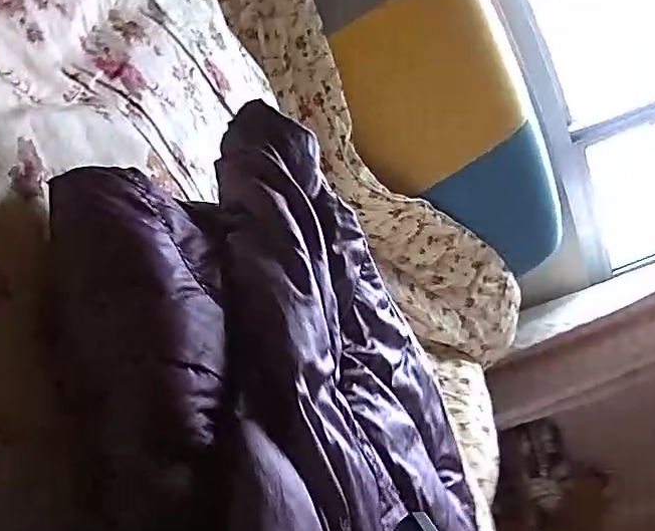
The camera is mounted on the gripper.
Input: Need the farther of pixel (627, 435) and pixel (154, 454) from the camera.
A) pixel (154, 454) B) pixel (627, 435)
Output: B
Input: Which one's further back, pixel (233, 155) or pixel (230, 282)?
A) pixel (230, 282) B) pixel (233, 155)
Output: B
Input: Please report the distance between the lens and pixel (624, 22).
A) 1492 mm B) 2232 mm
Output: A
Input: how far is pixel (233, 155) from pixel (627, 435) in real life
A) 2546 mm B) 1251 mm
Output: A
Input: Given 100 mm, is pixel (204, 163) nearer the camera than that?
A) Yes B) No
Output: B
Input: Quick check: how far is pixel (143, 146) from pixel (624, 22)?
A) 3331 mm B) 1679 mm
Output: B
